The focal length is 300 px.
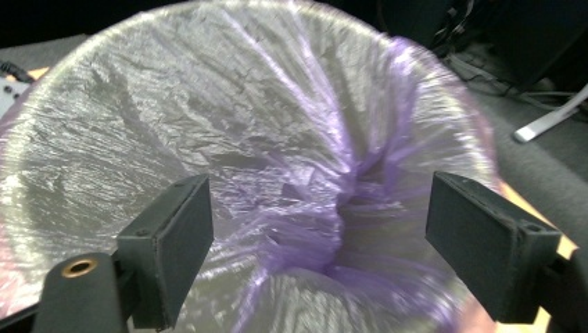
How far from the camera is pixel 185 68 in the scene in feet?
0.588

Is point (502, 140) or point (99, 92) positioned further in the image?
point (502, 140)

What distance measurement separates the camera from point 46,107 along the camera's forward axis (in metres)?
0.132

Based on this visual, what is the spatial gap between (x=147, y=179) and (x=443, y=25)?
1.730 meters

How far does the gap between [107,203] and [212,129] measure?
2.79 inches

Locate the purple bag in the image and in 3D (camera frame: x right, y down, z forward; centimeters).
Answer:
(278,139), at (-1.0, -1.7, 19.2)

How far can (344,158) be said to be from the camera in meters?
0.196

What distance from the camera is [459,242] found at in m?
0.082

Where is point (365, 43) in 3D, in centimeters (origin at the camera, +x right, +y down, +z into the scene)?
(4.7, -8.1, 19.8)

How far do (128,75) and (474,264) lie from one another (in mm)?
177

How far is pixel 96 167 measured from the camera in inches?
5.28

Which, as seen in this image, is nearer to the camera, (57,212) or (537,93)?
(57,212)

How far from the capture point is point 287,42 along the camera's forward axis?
198mm

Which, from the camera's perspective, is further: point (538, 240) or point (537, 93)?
point (537, 93)

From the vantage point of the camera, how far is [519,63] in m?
1.488

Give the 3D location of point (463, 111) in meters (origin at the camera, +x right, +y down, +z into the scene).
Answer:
(0.092, -0.030, 0.162)

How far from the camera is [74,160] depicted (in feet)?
0.424

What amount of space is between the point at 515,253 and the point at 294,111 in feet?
0.482
